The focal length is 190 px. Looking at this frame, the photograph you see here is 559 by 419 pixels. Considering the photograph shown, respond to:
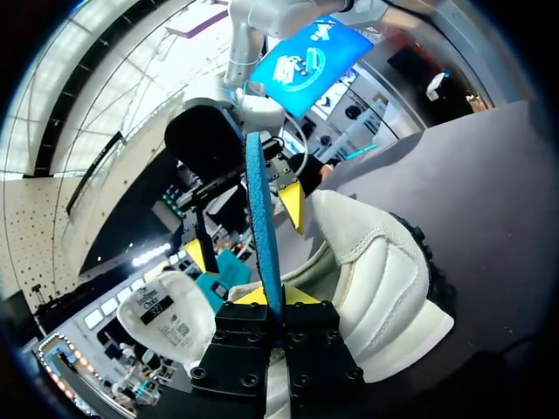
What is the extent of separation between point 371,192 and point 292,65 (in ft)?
4.85

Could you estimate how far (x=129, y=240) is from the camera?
4.77 metres

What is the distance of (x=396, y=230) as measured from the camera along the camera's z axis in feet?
0.27

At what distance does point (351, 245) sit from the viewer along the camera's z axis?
78 millimetres

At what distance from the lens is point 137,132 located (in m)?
4.31

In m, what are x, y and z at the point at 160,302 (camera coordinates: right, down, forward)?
(-0.098, 0.074, 0.119)

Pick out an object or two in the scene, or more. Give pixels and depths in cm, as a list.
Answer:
- shoe (376, 279): 7.3 cm
- insole (263, 219): 8.0 cm

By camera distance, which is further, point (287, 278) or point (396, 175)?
point (396, 175)

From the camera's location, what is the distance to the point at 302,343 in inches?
2.41

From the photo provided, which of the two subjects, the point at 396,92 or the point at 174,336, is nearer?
the point at 174,336

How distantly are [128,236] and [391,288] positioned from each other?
6990 millimetres

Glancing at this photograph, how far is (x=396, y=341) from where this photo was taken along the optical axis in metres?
0.07

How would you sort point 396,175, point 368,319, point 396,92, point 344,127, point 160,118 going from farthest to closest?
point 160,118 → point 344,127 → point 396,92 → point 396,175 → point 368,319

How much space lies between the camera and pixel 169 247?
562.0 centimetres

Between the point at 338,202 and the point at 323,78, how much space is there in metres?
1.58

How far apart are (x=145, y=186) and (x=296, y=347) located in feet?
22.32

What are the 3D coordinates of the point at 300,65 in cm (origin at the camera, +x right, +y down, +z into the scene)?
(18.6, -124.9, 117.1)

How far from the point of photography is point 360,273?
0.07 m
